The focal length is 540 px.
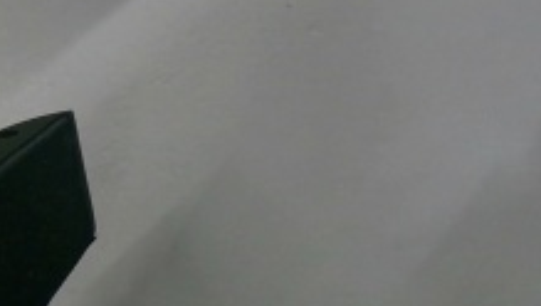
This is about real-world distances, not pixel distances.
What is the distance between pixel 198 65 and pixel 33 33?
0.156ft

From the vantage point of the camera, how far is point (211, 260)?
11.5 centimetres

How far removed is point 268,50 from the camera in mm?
130

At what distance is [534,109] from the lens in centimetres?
11.3

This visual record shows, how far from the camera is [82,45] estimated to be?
141mm

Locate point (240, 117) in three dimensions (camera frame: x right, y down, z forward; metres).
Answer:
(-0.007, -0.008, 0.125)

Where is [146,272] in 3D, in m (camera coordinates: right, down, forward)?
(-0.026, 0.025, 0.116)

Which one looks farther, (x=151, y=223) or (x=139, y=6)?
(x=139, y=6)

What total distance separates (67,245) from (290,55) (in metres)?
0.068

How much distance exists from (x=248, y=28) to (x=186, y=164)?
37 mm

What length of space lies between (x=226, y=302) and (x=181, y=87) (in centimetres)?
5.2

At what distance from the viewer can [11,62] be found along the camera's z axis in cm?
14.3

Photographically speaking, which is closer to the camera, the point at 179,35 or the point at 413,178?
the point at 413,178

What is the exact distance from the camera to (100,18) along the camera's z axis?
143 mm

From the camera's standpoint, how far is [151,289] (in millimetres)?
115

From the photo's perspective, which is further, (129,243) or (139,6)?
(139,6)

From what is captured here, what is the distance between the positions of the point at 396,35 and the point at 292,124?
0.033 metres

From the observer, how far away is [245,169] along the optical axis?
12.0cm

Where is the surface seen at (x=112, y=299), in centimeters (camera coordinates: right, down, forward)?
(-3.3, 3.1, 11.6)

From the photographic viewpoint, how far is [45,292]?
0.081m

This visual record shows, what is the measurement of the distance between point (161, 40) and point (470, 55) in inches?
2.97
